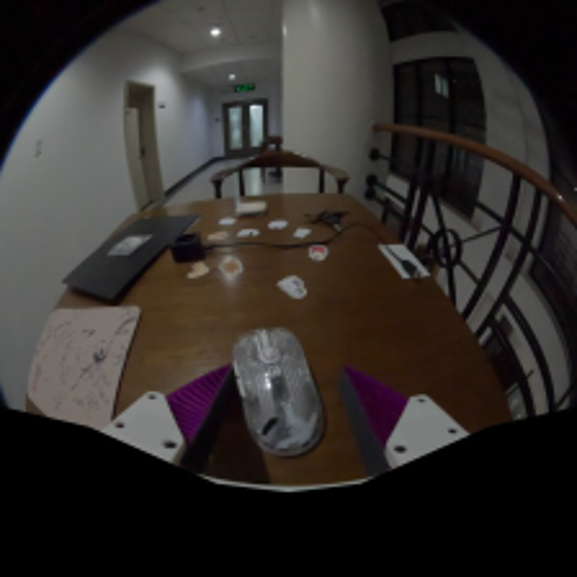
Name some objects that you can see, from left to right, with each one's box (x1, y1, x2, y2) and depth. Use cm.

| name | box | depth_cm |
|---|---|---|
| black laptop | [64, 216, 198, 301] | 35.3 |
| paper sticker | [108, 234, 152, 255] | 38.2 |
| black power adapter | [170, 232, 206, 263] | 34.0 |
| paper sticker | [188, 263, 209, 278] | 33.4 |
| wooden chair | [211, 149, 350, 198] | 114.8 |
| paper sticker | [219, 258, 245, 278] | 33.9 |
| wooden chair | [260, 137, 283, 183] | 363.5 |
| paper sticker | [278, 276, 307, 299] | 30.6 |
| paper sticker | [309, 245, 330, 263] | 37.4 |
| white card | [379, 245, 430, 278] | 37.9 |
| black cable | [384, 245, 420, 278] | 33.3 |

